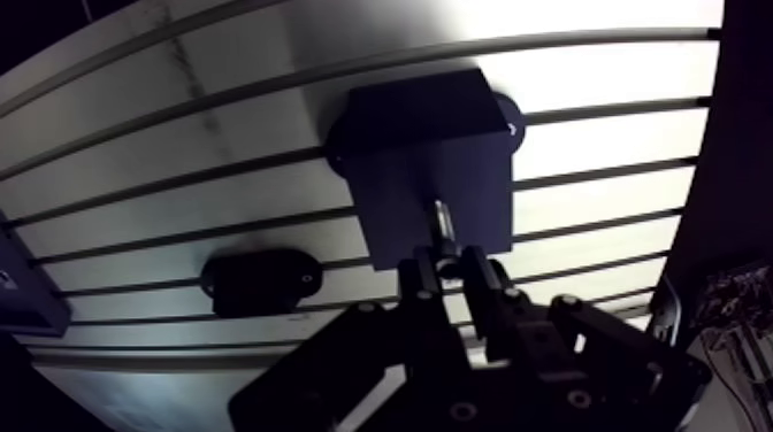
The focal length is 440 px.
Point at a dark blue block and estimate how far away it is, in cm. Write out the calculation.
Position in the image: (420, 138)
Edges: (346, 181), (512, 156)
Size in the image = √((512 - 346)² + (181 - 156)²) = 168 px
Actual size ≈ 7.4 cm
Depth = focal length · actual size / size in the image = 440 · 7.4 / 168 = 19.4 cm
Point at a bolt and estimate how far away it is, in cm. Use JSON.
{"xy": [441, 221], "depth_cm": 19.1}
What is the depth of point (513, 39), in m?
0.223
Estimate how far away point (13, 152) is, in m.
0.261
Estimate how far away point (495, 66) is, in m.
0.227
